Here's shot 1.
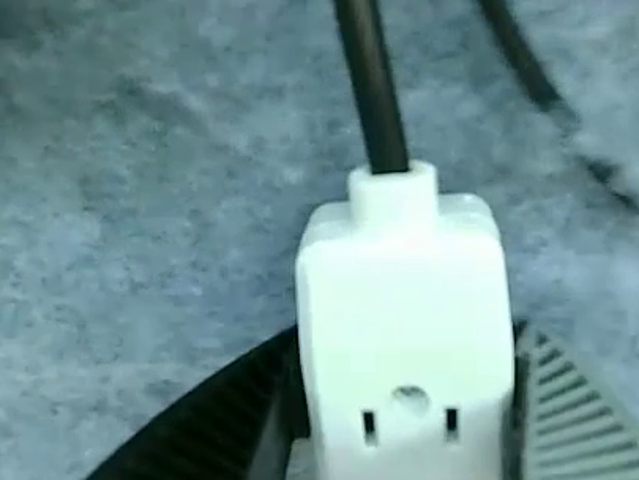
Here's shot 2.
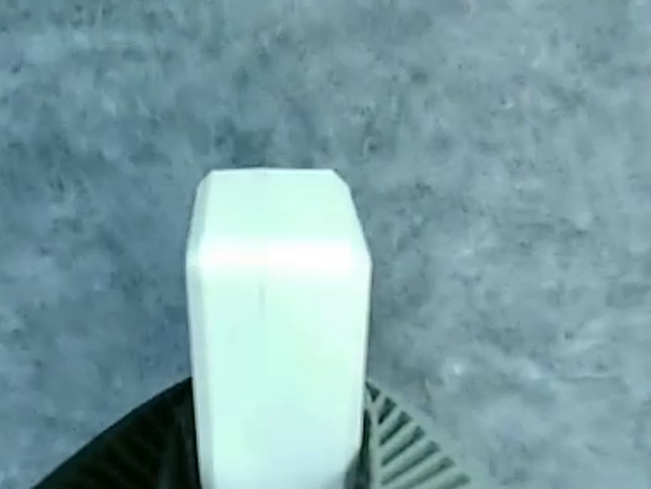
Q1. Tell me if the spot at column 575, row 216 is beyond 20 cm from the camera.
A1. No

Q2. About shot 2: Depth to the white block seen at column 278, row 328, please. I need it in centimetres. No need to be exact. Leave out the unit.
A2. 10

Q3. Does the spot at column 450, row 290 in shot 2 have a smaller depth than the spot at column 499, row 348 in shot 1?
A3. No

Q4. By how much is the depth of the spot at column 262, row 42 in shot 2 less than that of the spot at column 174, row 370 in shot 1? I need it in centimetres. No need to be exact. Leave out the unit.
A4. 2

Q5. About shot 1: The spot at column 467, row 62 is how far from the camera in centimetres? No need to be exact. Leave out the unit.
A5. 11

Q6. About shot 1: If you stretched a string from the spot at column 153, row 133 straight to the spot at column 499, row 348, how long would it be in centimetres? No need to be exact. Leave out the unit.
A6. 7

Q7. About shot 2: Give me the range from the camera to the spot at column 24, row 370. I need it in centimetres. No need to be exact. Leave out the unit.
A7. 13

